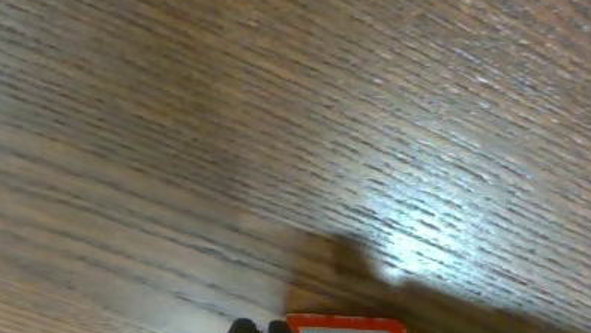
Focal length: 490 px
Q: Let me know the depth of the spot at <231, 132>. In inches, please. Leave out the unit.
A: 3.6
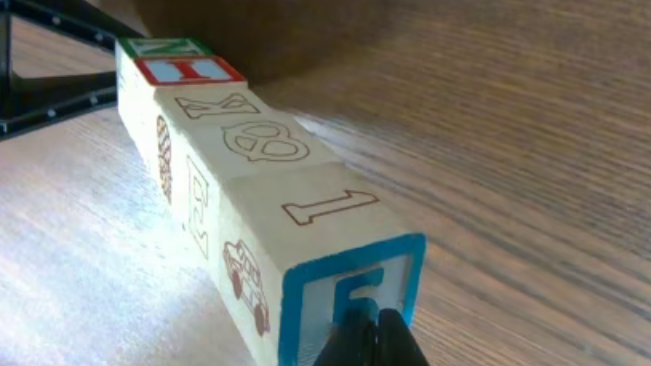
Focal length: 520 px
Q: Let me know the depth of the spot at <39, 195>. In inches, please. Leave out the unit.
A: 13.1
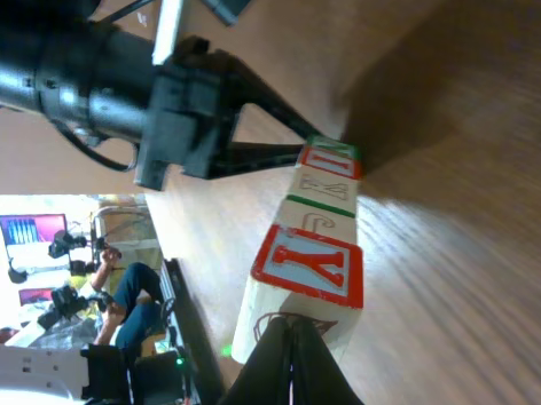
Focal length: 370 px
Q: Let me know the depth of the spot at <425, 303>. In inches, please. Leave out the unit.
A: 7.2
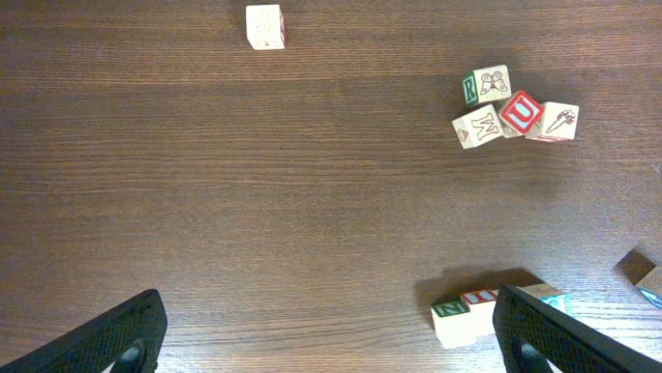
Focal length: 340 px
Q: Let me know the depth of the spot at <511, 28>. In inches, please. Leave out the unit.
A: 13.0
